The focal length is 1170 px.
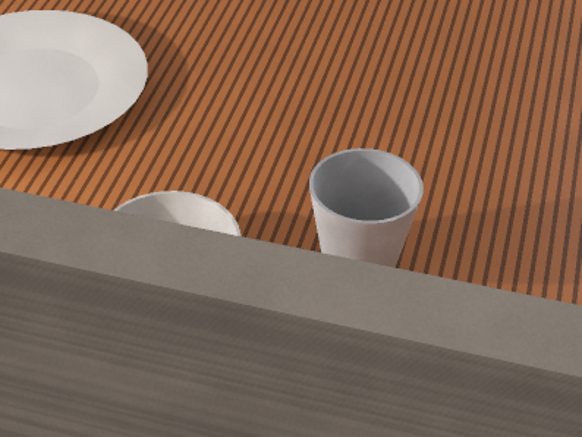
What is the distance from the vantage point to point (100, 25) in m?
1.191

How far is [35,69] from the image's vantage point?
1.155m

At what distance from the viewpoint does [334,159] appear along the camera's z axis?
0.953 metres

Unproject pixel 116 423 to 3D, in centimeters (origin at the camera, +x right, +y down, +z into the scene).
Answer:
(-4.4, 5.1, 29.5)

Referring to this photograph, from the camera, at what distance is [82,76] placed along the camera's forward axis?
114.8 cm

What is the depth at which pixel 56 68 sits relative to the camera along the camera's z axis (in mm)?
1158

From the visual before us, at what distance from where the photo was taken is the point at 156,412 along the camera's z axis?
287mm

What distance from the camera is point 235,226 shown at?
947mm

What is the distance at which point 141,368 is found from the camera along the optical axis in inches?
10.92

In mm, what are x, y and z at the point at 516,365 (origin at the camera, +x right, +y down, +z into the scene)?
(46, 30, 243)

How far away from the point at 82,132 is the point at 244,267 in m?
0.826

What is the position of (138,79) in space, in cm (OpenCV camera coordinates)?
(-14.7, -13.4, 112.4)

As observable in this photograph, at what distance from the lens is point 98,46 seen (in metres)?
1.175
